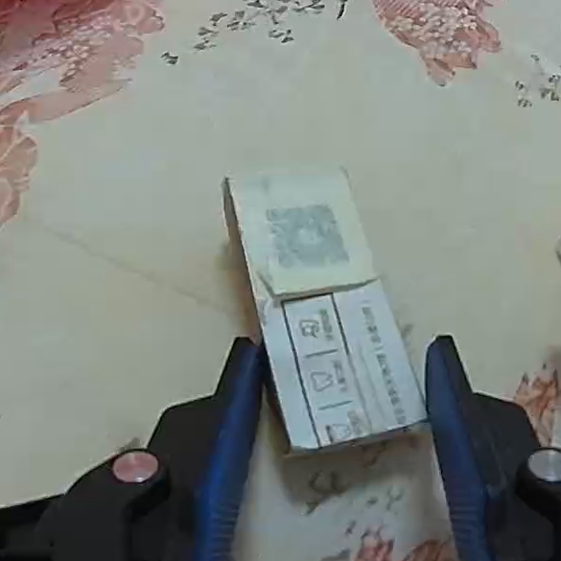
Operator: Measure the width of the small cardboard box @ (338, 365) from the image.
Robot: About 2.7 cm.
Operator: What is the distance between the camera and the small cardboard box @ (338, 365)?
Robot: About 11.7 cm.
